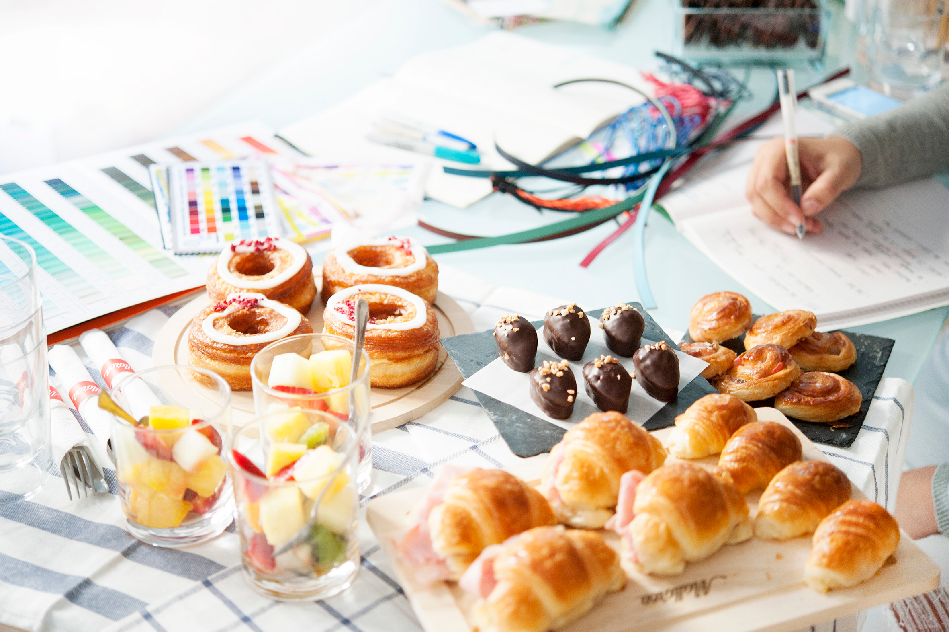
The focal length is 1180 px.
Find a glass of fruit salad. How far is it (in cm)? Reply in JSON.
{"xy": [296, 503], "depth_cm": 54.6}
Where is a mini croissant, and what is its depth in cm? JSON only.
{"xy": [469, 520], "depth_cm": 56.7}
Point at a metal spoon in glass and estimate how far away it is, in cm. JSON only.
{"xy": [351, 422], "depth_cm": 62.9}
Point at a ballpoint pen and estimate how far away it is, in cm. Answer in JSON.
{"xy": [790, 137], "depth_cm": 96.1}
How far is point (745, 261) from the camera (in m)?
0.928
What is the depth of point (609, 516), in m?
0.600
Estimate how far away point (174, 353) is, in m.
0.775
